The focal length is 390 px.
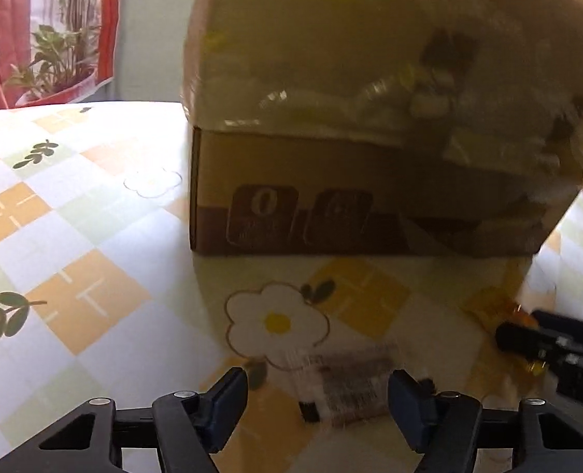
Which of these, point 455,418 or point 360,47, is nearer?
point 455,418

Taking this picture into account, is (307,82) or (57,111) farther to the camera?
(57,111)

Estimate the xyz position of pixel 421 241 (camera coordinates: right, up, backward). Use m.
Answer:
(0.087, -0.002, -0.251)

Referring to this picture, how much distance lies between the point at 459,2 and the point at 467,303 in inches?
7.40

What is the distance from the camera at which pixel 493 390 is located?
0.19 meters

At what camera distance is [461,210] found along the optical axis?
9.24 inches

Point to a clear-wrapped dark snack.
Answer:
(350, 391)

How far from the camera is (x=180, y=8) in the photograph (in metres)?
1.25

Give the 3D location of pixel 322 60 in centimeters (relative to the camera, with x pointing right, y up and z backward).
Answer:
(1.2, 7.7, -15.5)

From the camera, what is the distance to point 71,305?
0.18 m

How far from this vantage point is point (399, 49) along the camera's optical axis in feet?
0.51

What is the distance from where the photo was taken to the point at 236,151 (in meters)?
0.18

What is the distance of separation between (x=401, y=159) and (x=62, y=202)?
0.728 feet

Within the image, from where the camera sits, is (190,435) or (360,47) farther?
(360,47)

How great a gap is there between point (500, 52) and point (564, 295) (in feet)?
0.74

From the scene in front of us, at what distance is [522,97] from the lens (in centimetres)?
18.0

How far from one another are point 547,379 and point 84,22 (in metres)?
1.30

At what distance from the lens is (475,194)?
22.6cm
